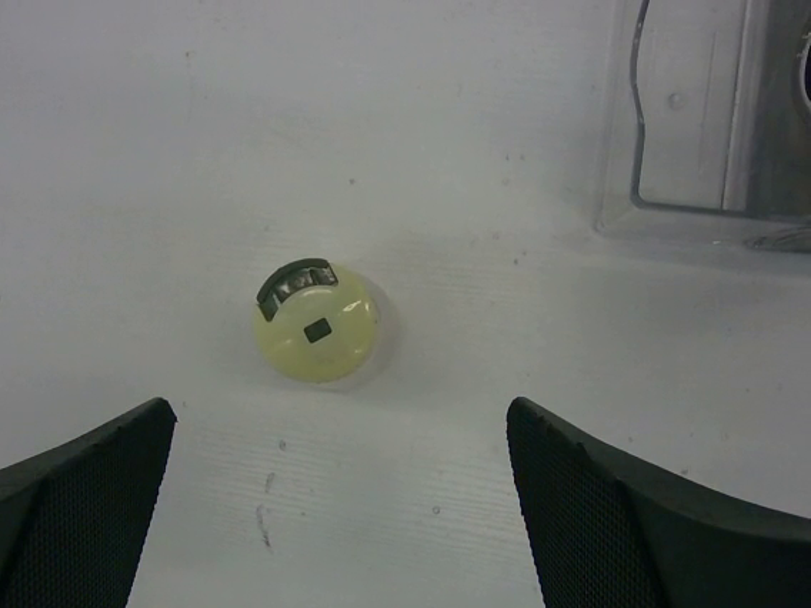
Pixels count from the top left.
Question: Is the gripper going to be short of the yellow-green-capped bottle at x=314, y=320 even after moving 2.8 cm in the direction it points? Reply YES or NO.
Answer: YES

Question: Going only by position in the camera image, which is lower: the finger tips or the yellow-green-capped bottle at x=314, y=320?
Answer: the finger tips

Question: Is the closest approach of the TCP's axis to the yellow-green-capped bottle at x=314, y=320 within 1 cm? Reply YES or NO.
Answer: NO

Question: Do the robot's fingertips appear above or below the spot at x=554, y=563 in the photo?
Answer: above

